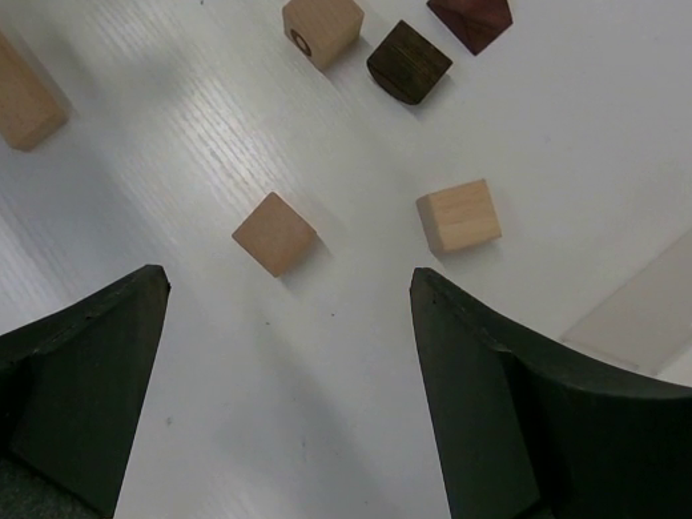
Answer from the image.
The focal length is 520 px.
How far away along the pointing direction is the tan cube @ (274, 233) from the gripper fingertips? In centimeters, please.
Still 7.3 centimeters.
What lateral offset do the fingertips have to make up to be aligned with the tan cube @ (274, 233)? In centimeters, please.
1.0 centimeters left or so.
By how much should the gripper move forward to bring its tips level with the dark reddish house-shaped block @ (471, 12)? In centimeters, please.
Estimated 17.6 centimeters.
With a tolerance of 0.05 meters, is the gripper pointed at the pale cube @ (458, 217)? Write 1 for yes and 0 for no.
0
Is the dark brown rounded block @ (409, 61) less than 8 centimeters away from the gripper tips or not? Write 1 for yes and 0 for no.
0
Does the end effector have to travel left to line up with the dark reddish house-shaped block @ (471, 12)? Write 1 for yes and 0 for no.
0
